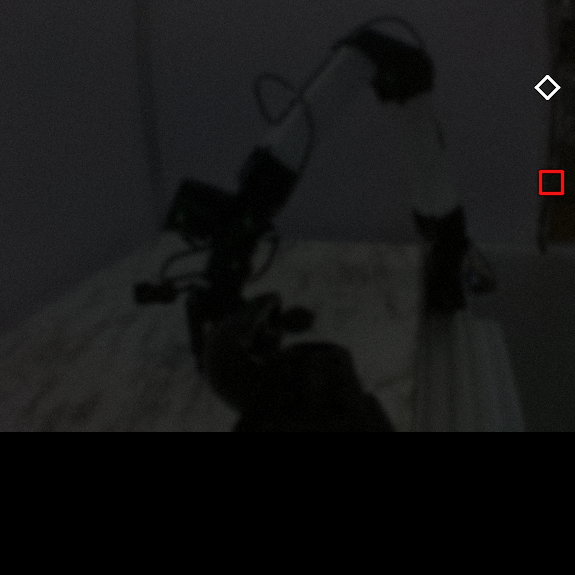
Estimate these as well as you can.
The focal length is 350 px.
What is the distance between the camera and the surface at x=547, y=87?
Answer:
The surface at x=547, y=87 lies at roughly 22.6 in from the camera.
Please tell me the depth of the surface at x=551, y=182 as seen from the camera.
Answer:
The distance between the camera and the surface at x=551, y=182 comes out to 24.7 in.
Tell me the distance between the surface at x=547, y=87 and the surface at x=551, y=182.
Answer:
The estimated distance from the surface at x=551, y=182 to the surface at x=547, y=87 is 8.3 in.
